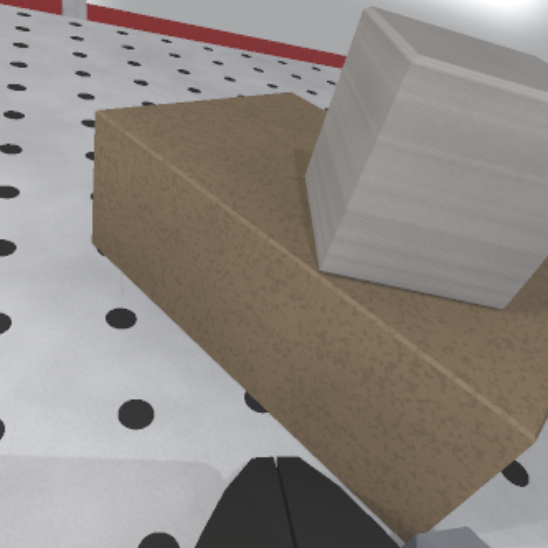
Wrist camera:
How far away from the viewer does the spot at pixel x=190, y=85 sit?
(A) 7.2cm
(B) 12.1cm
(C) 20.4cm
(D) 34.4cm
D

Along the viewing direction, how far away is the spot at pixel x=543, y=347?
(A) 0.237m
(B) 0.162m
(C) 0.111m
C

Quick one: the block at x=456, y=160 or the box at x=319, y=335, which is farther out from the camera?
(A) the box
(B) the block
A

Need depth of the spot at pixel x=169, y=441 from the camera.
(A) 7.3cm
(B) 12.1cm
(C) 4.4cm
B

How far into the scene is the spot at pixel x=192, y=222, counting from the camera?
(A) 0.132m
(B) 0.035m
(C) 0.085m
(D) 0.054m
A

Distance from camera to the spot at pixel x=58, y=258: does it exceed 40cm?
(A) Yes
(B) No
B

